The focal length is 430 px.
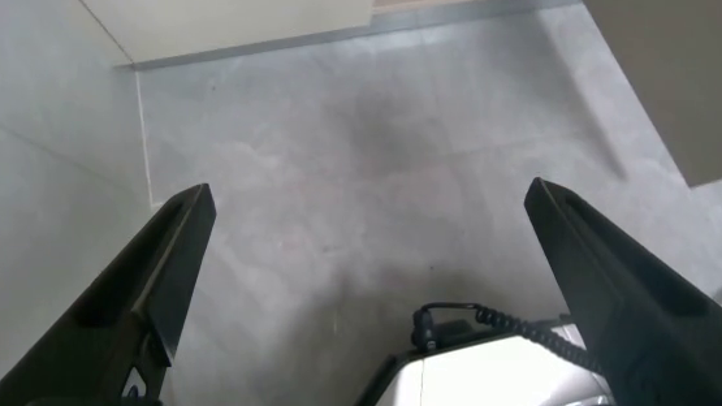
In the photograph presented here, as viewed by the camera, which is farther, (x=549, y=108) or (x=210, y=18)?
(x=549, y=108)

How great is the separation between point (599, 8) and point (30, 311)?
888 mm

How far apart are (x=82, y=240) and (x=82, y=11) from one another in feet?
0.988

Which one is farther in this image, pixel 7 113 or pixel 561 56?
pixel 561 56

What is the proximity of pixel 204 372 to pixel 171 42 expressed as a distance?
1.746ft

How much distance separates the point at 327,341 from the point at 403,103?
17.83 inches

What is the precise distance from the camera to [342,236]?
0.742m

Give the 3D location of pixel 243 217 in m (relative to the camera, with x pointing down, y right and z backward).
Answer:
(0.026, -0.207, -0.738)

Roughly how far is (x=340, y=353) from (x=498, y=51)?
25.22 inches

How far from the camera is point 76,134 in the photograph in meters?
0.517

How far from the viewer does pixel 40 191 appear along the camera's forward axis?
0.431 metres

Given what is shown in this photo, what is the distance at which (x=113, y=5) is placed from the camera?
547 mm

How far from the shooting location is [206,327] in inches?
27.36

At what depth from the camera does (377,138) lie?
0.788 m

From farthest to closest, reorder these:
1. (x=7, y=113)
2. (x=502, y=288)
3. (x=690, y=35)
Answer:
(x=502, y=288)
(x=690, y=35)
(x=7, y=113)

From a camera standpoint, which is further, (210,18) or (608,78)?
(608,78)

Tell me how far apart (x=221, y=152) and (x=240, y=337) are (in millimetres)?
327

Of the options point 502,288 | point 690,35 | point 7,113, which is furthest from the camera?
point 502,288

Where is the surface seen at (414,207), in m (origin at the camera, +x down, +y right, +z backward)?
(0.008, 0.094, -0.764)

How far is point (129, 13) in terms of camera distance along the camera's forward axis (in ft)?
1.858

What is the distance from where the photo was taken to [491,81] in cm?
82.9

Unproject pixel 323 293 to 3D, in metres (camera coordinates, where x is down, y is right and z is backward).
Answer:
(0.154, -0.066, -0.718)

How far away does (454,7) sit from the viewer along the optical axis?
79.3cm
